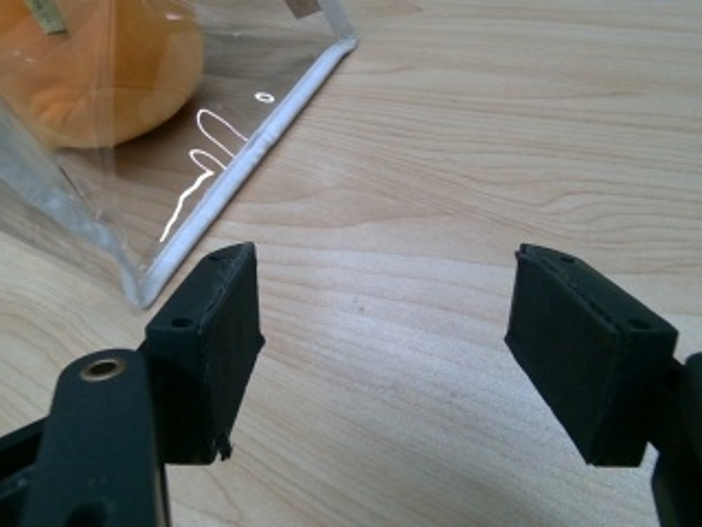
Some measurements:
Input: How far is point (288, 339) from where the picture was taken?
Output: about 17.9 centimetres
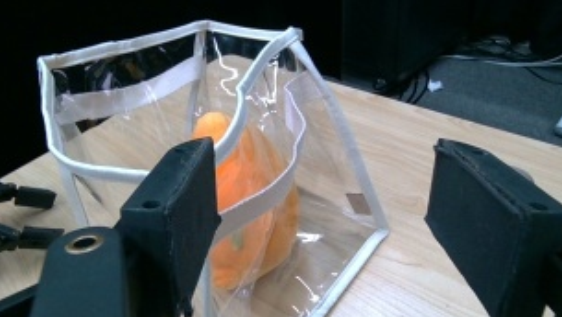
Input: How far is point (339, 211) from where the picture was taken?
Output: about 42.1 centimetres
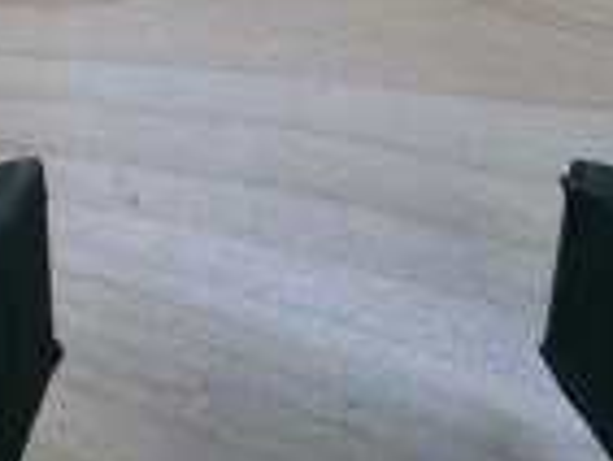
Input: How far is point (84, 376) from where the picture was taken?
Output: about 13.2 centimetres
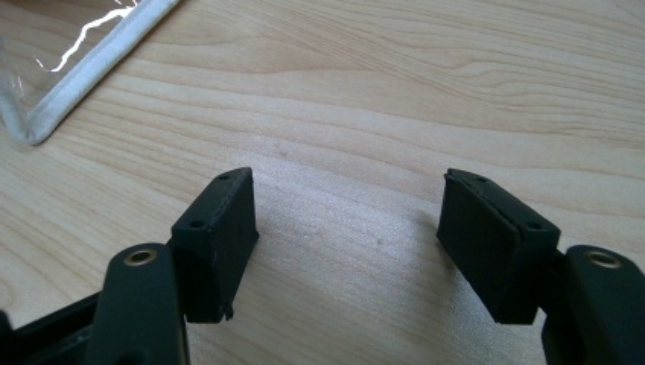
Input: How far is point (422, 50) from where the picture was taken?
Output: about 14.9 centimetres
